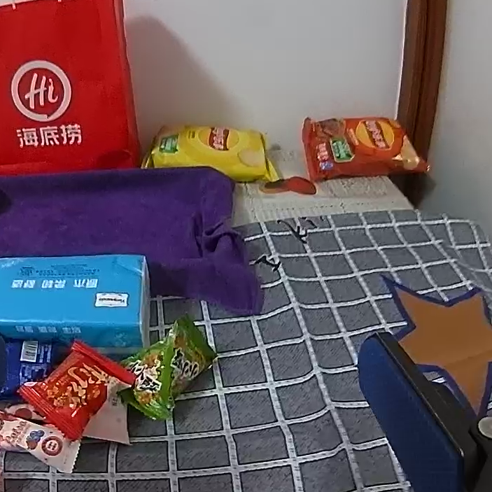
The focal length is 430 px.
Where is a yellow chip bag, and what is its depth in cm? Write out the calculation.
Location: (210, 150)
Endpoints: (150, 148), (269, 157)
Size in the image = sqrt((269 - 150)^2 + (157 - 148)^2) = 119 px
Actual size ≈ 17.1 cm
Depth = focal length * actual size / size in the image = 430 * 17.1 / 119 = 61.8 cm
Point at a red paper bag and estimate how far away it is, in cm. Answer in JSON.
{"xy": [45, 80], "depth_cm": 52.0}
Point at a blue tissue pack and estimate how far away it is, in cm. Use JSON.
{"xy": [63, 300], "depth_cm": 34.1}
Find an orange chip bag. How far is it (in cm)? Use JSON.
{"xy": [360, 150], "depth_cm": 61.0}
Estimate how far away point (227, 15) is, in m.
0.604
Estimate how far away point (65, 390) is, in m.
0.273
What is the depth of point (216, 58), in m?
0.639
